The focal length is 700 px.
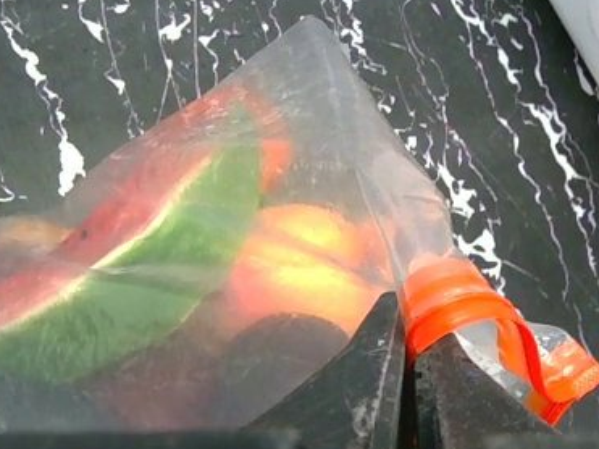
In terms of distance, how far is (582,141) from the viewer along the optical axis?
49.4 centimetres

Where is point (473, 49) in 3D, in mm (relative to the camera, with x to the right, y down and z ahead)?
(125, -125, 484)

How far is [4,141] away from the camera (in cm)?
37.4

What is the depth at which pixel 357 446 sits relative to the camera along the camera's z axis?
71 mm

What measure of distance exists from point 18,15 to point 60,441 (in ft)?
1.305

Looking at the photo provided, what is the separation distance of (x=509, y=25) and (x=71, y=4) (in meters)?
0.296

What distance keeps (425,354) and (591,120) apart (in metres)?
0.455

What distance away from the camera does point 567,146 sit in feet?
1.605

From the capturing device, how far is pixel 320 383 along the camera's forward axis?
95 millimetres

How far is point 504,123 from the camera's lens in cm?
47.6

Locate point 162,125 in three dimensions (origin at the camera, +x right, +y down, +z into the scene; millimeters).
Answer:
(-72, -54, 395)

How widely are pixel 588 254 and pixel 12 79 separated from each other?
0.371 m

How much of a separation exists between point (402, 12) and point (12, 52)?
24.0 centimetres

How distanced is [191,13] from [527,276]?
267 mm

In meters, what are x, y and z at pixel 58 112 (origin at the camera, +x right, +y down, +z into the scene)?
(-0.121, -0.058, 0.386)

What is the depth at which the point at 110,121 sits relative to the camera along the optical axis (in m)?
0.393

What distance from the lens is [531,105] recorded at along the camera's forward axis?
487mm

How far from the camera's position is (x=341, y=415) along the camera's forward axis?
0.083 meters

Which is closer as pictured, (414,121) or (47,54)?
(47,54)
